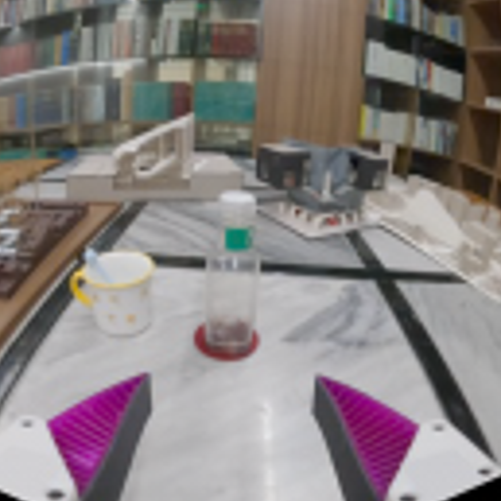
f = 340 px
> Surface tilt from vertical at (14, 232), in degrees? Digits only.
86
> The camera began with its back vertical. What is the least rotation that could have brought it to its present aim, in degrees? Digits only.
26
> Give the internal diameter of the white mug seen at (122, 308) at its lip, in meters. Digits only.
0.089
